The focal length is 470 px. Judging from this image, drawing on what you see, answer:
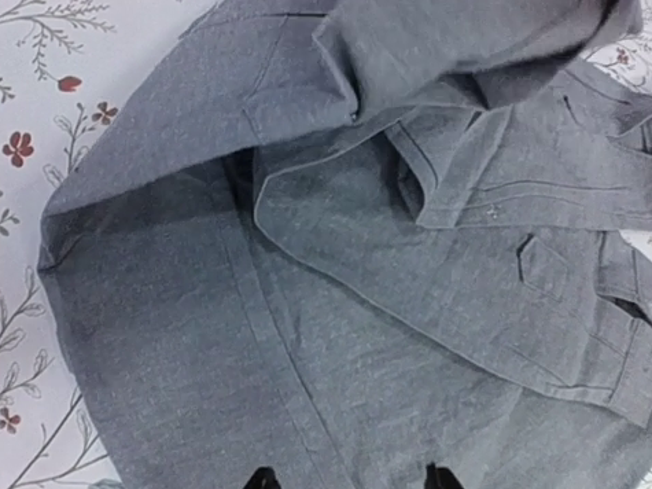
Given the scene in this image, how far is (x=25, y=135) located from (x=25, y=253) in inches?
2.20

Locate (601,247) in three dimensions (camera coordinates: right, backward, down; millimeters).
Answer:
(175, -262, 2)

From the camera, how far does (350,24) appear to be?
0.444ft

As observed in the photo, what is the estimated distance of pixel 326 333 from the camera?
8.21 inches

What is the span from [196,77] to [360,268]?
4.37 inches

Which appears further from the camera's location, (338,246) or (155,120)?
(338,246)

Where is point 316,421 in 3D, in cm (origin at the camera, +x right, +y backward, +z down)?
(-0.5, -20.0, 7.9)

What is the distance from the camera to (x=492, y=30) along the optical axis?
123 mm

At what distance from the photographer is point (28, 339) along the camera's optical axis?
0.18 m

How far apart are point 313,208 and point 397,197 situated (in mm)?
41

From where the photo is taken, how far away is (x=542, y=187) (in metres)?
0.24

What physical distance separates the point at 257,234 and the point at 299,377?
0.07 metres

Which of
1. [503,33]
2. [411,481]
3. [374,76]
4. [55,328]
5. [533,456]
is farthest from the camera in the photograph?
[533,456]

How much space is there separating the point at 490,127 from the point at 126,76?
0.18 m

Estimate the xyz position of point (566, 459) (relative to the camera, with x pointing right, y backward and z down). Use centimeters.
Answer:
(14.2, -23.4, 12.9)

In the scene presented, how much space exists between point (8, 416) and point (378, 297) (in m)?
0.18

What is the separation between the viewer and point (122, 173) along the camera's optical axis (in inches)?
6.08

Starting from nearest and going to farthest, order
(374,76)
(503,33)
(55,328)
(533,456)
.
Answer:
(503,33) < (374,76) < (55,328) < (533,456)

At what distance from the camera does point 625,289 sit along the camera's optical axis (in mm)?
245

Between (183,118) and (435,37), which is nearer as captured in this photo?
(435,37)

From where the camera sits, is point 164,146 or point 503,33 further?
point 164,146

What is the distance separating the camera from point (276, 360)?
20.1 centimetres

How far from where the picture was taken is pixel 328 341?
8.20 inches
